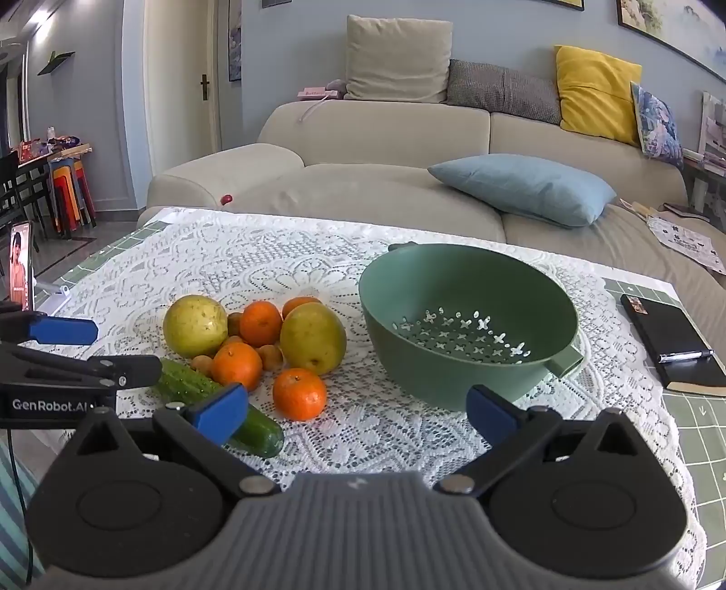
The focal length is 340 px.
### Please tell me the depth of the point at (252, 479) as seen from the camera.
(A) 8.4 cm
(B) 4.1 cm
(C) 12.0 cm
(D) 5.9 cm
D

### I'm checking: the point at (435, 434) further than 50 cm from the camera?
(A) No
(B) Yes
A

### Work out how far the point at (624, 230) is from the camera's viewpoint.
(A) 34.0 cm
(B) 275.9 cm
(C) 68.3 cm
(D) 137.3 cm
C

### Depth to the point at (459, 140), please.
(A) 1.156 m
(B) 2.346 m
A

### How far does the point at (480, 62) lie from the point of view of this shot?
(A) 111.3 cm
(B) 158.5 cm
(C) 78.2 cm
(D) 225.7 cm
A

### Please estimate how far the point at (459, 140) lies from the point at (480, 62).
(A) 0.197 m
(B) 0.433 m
B

